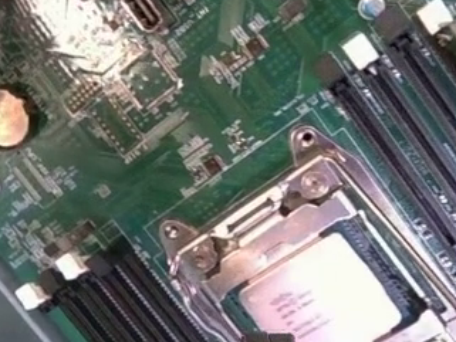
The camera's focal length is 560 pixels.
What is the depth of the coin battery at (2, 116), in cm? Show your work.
Actual size ~ 2.0 cm
Edges: (2, 88), (2, 146)
Apparent size = 146 - 88 = 58 px
Depth = focal length * actual size / apparent size = 560 * 2.0 / 58 = 19.3 cm
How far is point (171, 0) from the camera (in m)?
0.175
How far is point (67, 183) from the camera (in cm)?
19.9
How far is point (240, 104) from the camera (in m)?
0.180
